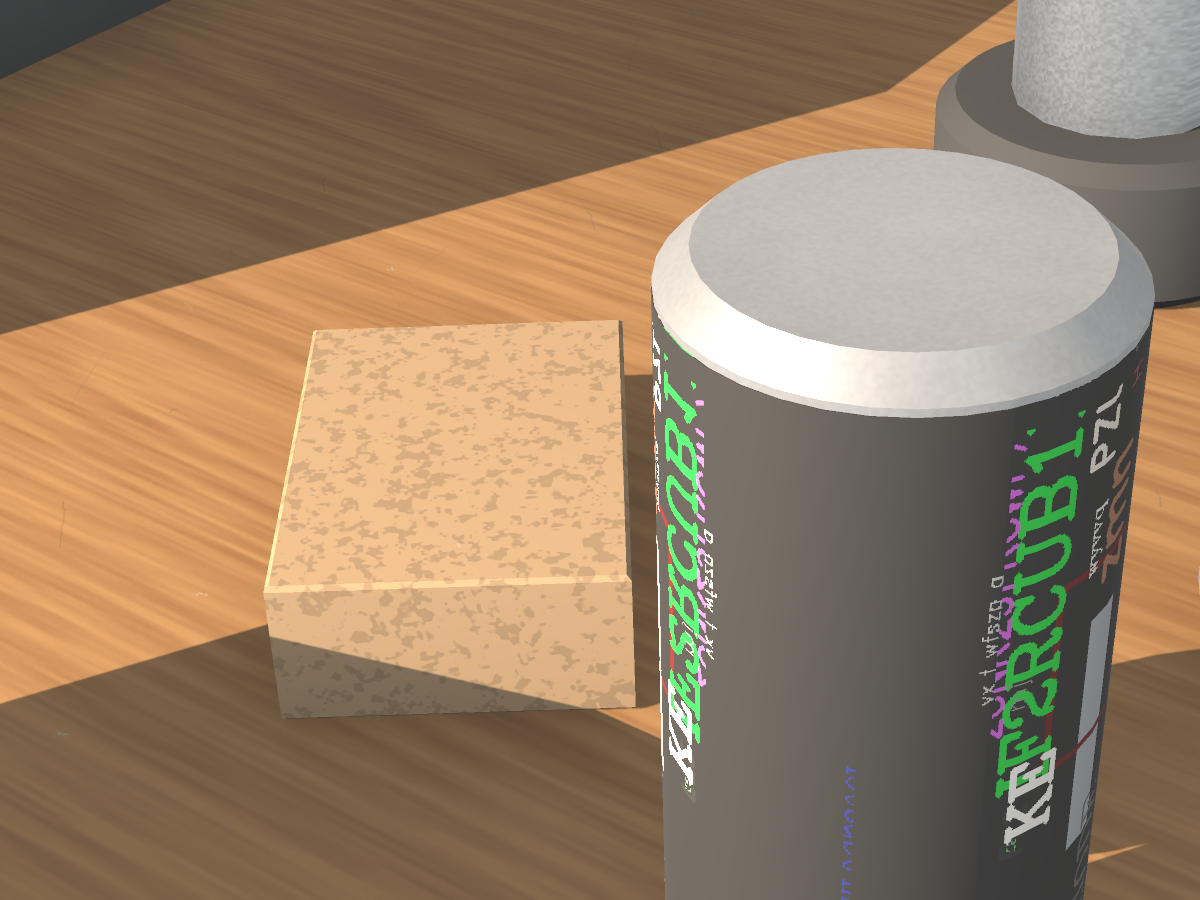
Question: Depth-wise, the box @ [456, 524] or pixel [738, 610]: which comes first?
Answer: Pixel [738, 610]

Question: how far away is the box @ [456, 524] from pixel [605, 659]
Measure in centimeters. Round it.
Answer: 3 centimetres

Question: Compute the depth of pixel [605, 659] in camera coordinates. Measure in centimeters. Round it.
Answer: 37 centimetres

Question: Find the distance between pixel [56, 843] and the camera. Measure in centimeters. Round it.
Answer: 36 centimetres

